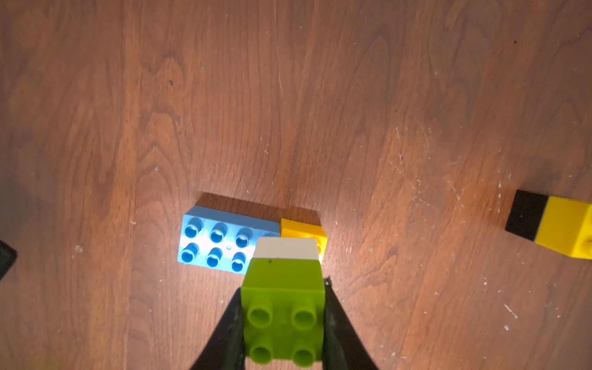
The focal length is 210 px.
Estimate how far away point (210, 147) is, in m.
0.143
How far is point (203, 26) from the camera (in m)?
0.130
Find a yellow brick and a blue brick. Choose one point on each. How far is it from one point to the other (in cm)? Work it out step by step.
Yellow brick: at (294, 229), depth ~ 14.2 cm
Blue brick: at (220, 235), depth ~ 13.4 cm
Offset across the image ~ 4.8 cm
Depth offset = 14.2 - 13.4 = 0.8 cm
Distance = sqrt(offset across the image**2 + depth offset**2) = sqrt(4.8**2 + 0.8**2) = 4.9 cm
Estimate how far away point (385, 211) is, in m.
0.159
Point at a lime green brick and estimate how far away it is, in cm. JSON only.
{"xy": [282, 290], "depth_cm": 7.8}
